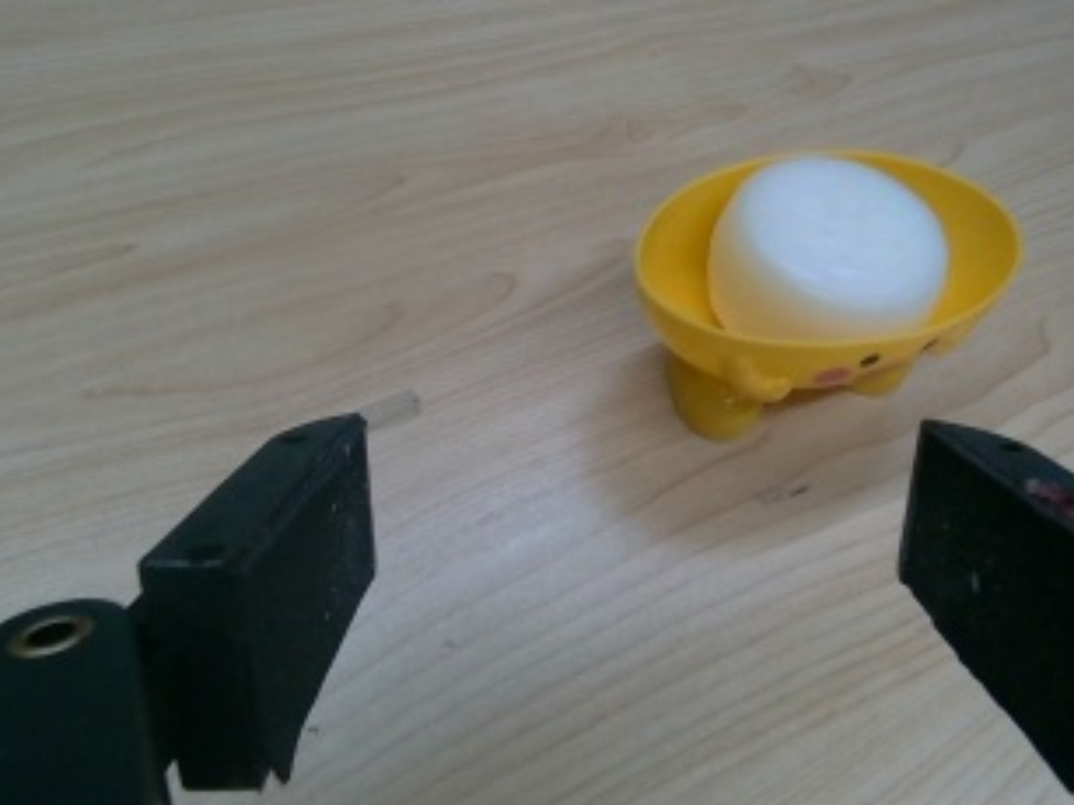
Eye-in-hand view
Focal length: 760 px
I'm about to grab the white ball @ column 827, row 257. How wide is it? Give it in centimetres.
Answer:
My estimate is 6.5 cm.
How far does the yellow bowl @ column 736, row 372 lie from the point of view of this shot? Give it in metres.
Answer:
It's roughly 0.207 m from the lens.
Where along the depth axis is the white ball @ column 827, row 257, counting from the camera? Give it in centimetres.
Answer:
I'd say 20.5 cm.
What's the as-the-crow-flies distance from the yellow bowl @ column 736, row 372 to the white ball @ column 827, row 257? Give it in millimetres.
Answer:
Somewhere around 39 mm.
